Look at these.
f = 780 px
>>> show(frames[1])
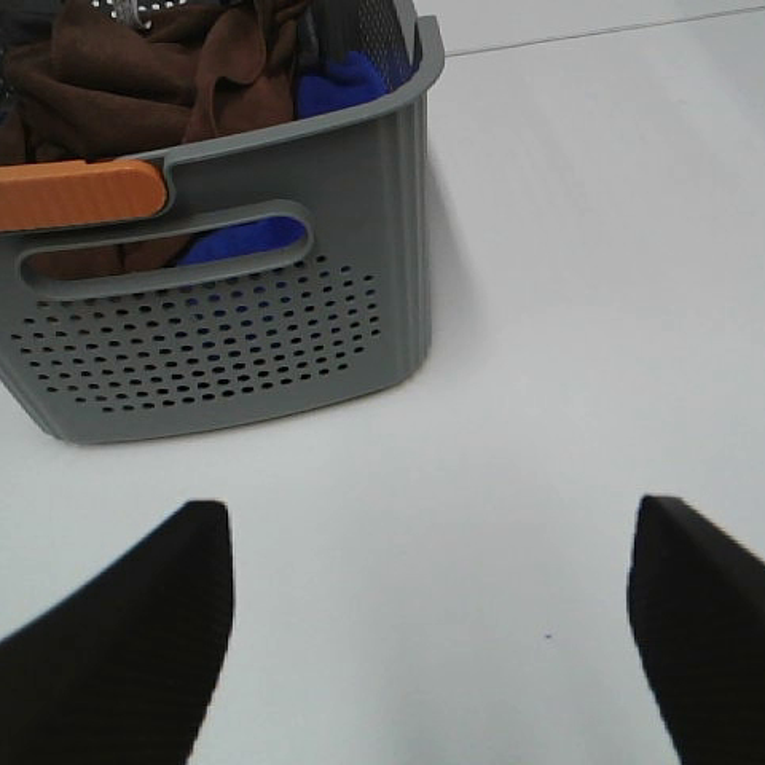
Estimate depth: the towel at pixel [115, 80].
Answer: around 45.0 centimetres
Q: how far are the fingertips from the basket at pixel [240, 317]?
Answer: around 27.3 centimetres
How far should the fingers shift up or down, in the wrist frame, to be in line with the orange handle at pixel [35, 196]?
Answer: up 2.1 centimetres
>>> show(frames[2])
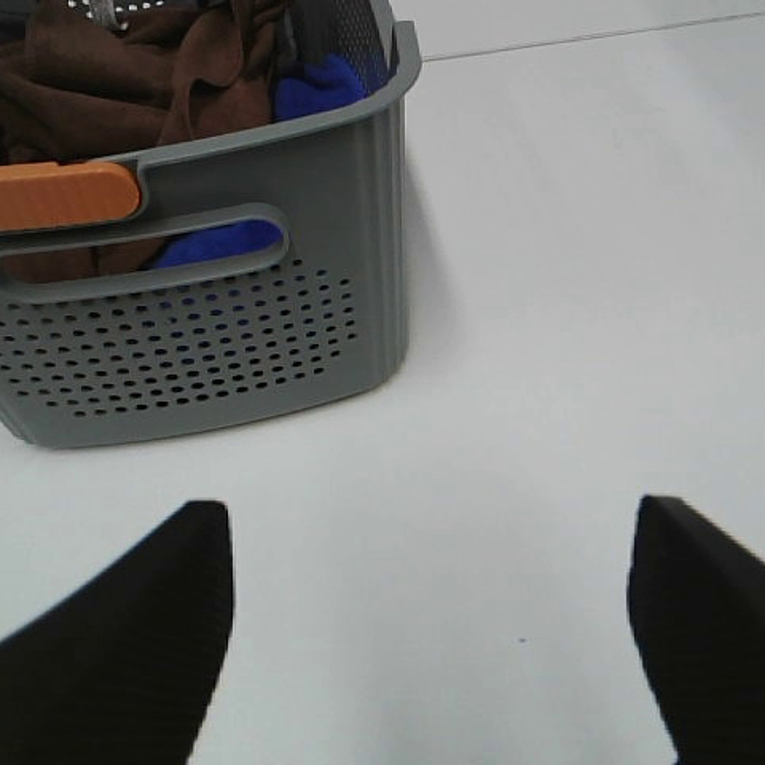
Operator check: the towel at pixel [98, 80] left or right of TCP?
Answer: left
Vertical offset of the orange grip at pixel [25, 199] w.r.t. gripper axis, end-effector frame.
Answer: up 2.0 centimetres
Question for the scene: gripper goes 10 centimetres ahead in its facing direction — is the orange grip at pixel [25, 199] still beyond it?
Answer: yes
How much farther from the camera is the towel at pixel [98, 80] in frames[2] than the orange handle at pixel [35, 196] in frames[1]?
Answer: 15.5 centimetres
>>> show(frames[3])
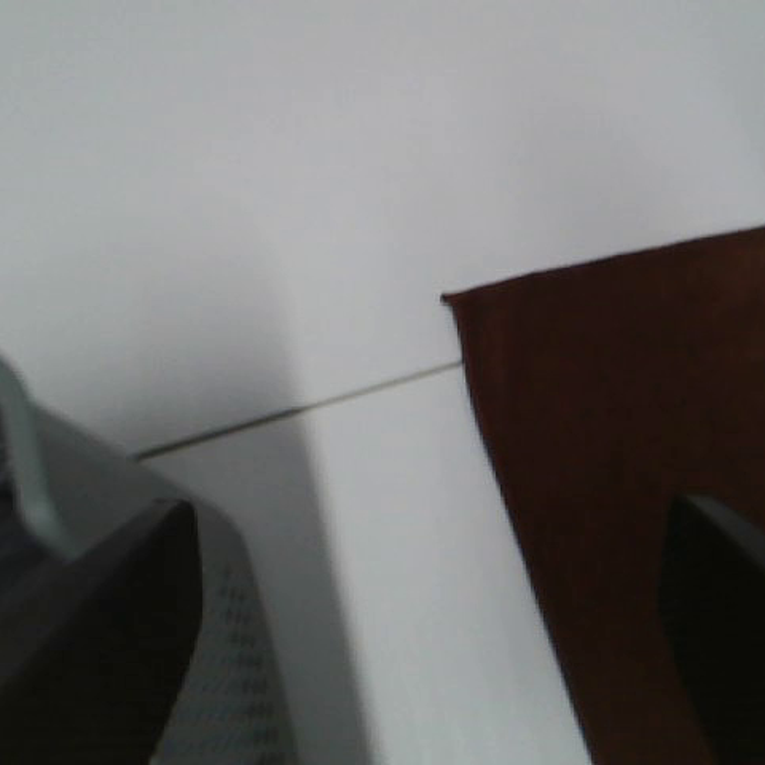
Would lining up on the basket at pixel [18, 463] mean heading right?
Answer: no
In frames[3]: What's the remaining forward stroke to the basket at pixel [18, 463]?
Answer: around 10.1 centimetres
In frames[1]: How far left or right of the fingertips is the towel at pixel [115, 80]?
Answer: left 17.2 centimetres
